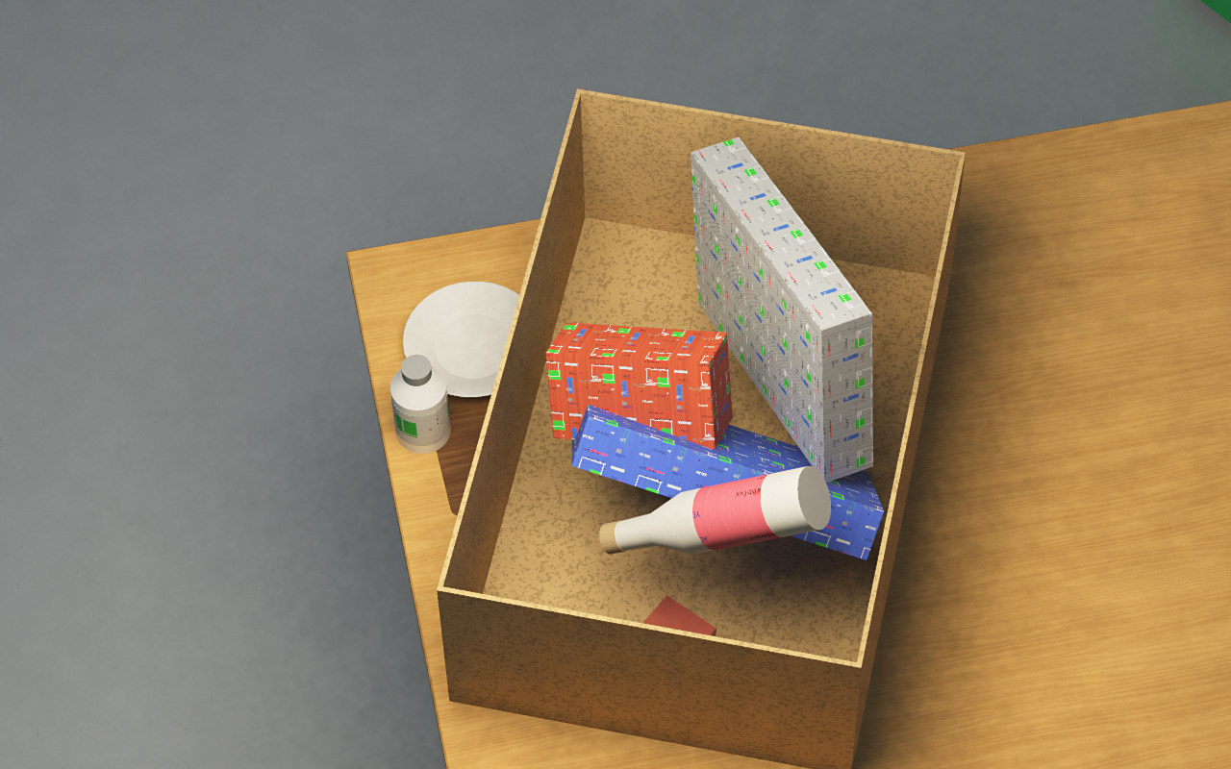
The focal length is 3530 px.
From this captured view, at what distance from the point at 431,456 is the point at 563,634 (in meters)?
0.384

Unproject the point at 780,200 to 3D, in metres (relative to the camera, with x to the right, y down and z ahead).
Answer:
(0.159, -0.178, 3.412)

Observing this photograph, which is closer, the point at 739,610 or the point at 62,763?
the point at 739,610

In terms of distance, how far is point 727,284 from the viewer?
11.471 feet

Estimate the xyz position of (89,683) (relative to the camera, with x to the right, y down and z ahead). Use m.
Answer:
(-0.644, 0.367, 4.333)

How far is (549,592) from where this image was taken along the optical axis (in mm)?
3531

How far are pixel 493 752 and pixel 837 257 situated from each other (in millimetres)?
678

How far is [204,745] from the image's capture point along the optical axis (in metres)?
4.285

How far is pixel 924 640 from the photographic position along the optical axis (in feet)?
11.480

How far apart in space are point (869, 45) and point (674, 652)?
5.747ft

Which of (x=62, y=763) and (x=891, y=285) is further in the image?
(x=62, y=763)

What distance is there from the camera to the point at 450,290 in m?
3.714

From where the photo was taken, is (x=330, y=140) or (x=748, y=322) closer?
(x=748, y=322)

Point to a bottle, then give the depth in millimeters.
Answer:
[420, 406], 3554 millimeters

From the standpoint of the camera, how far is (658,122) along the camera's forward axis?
142.24 inches

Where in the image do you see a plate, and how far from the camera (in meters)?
(463, 334), 3.700 meters

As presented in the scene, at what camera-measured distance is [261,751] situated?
427.9cm

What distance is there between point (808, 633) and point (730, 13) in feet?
5.200

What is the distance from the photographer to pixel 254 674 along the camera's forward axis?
433.7 cm
